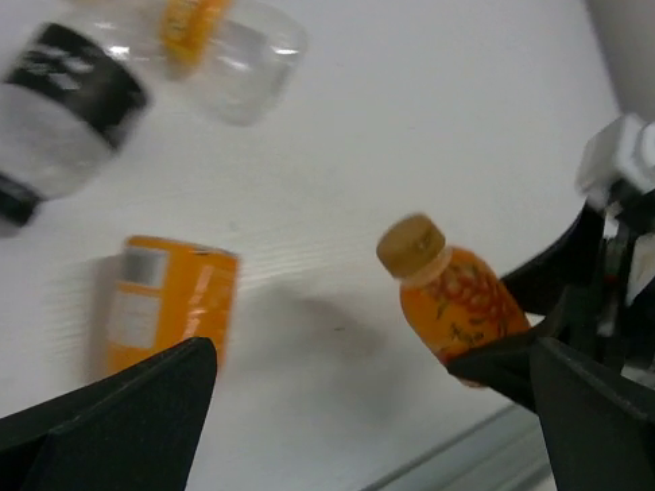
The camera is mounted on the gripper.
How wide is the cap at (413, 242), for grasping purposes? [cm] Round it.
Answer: 4 centimeters
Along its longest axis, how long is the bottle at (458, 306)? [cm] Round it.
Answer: 9 centimeters
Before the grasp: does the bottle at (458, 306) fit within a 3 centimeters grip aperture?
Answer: no
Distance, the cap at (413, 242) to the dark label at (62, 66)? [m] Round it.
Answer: 0.21 meters
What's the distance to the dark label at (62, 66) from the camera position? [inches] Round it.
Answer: 11 inches
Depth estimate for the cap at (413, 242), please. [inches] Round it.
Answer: 12 inches
